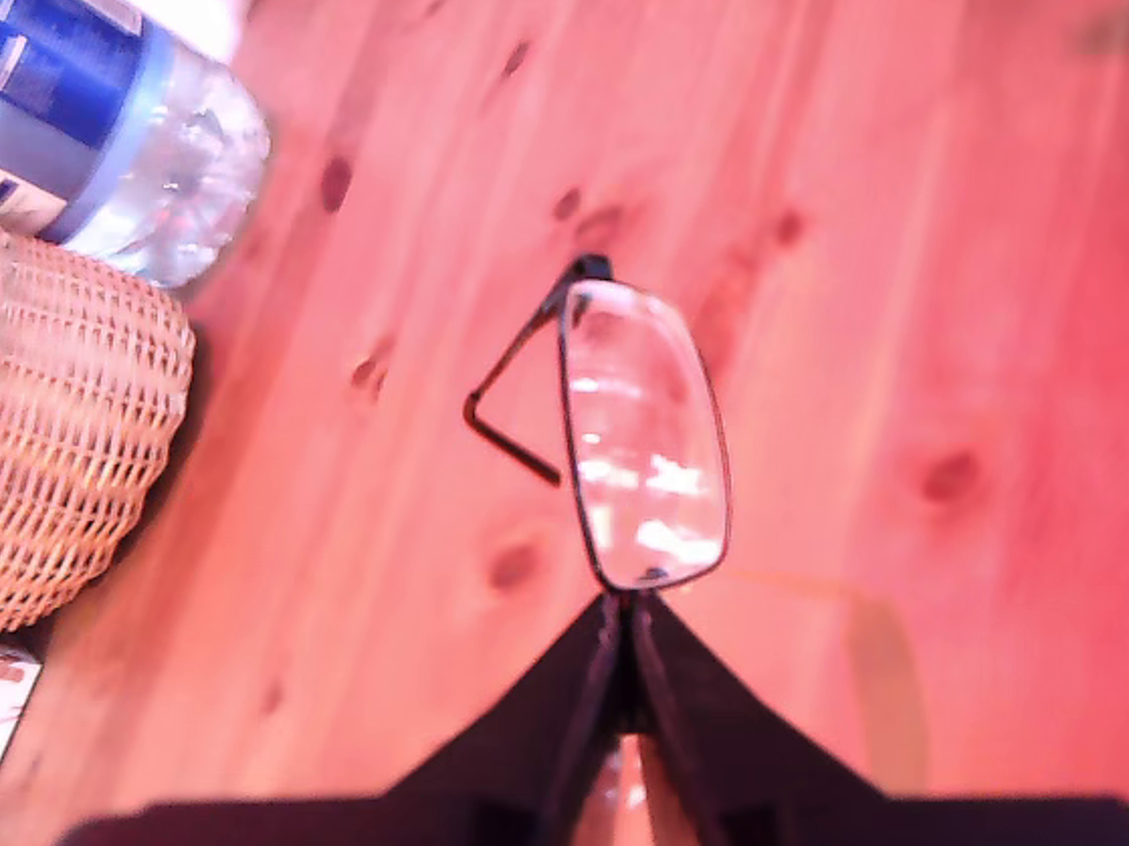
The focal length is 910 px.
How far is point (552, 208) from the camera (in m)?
0.382
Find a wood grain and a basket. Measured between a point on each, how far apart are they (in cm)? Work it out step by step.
Wood grain: pixel (911, 158), depth ~ 27.8 cm
Basket: pixel (63, 358), depth ~ 46.3 cm
Difference in the image plane ~ 36.7 cm
Depth difference = 46.3 - 27.8 = 18.5 cm
Distance = sqrt(difference in the image plane**2 + depth difference**2) = sqrt(36.7**2 + 18.5**2) = 41.1 cm
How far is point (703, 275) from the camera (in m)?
0.315
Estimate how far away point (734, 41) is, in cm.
34.7
